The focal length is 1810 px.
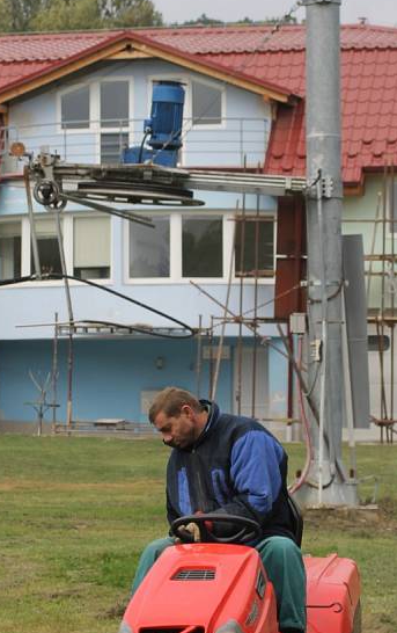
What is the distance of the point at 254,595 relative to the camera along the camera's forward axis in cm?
731

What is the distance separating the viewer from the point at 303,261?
38.3 meters

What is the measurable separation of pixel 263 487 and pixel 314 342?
12.2 m

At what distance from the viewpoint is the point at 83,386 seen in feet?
138

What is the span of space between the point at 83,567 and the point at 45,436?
62.0 ft

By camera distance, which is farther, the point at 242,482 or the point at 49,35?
the point at 49,35

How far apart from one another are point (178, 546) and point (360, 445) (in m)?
25.0

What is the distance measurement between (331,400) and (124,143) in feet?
67.3

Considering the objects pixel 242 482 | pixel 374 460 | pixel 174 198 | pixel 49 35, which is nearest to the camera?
pixel 242 482

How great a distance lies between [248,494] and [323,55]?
12.4m

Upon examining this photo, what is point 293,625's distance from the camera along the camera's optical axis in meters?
7.65

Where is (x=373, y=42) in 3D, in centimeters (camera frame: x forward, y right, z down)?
(4306, 412, -645)

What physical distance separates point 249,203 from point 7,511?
2198 centimetres

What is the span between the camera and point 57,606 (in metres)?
13.1

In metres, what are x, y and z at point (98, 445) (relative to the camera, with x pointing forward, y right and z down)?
(30.45, -1.67, 2.17)

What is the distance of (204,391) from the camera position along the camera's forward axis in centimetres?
4153

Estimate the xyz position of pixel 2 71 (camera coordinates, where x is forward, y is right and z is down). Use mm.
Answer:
(43571, -4680, -5853)

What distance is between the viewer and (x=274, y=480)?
7914 mm

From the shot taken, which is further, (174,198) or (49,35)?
(49,35)

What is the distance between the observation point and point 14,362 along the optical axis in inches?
1660

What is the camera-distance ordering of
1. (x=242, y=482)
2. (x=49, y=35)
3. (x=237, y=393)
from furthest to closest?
(x=49, y=35) → (x=237, y=393) → (x=242, y=482)

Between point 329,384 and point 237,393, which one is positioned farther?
point 237,393

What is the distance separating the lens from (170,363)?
136 feet
